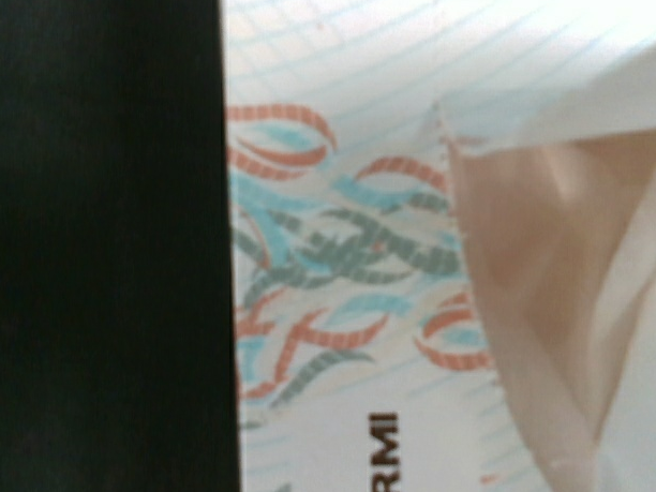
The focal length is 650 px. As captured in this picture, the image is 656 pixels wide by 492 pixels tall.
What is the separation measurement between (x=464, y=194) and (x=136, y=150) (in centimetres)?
11.8

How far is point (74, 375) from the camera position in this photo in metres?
0.175

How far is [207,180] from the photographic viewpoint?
0.569ft

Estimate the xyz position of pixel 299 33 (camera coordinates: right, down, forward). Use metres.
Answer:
(-0.003, -0.025, 0.078)

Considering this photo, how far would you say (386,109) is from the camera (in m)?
0.078

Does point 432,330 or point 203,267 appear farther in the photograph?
point 203,267

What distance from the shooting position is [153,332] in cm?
17.4

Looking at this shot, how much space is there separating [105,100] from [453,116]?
0.124 m

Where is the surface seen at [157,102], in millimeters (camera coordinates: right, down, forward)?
(-45, -38, 174)

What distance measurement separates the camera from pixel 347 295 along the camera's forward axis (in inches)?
3.11

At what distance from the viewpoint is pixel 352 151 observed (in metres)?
0.078

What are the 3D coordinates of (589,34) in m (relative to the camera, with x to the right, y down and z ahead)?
(0.030, -0.025, 0.077)

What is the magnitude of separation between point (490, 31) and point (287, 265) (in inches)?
1.44

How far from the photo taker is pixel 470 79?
0.254ft

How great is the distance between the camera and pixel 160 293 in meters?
0.174

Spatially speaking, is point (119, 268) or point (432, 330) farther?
point (119, 268)

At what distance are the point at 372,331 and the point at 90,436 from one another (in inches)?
4.90

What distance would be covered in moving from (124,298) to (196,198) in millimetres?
33

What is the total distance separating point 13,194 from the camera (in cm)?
17.5

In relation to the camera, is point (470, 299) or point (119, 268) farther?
point (119, 268)

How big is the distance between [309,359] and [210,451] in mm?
107
